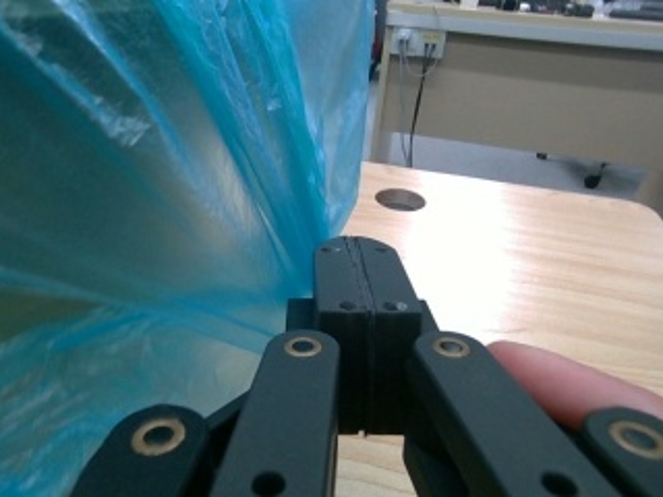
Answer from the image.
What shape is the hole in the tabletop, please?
It's round.
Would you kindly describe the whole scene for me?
In the foreground, a black jointed gripper reaches towards thin blue plastic on the left, and part of a person's finger is visible on the right. Beneath them is a pale wood-grain table with a hole in its surface. Another desk stands in the background, with power sockets and hanging cables at its side.
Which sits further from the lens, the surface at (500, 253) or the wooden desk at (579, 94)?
The wooden desk at (579, 94)
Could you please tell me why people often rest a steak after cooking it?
Resting helps the meat keep more of its juices when it is cut.
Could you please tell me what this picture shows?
A black gripper with its jaws closed is next to a crumpled, translucent blue plastic sheet or bag above a light wooden tabletop.
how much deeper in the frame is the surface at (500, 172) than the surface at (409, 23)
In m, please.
0.82 m
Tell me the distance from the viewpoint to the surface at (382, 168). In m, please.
0.52 m
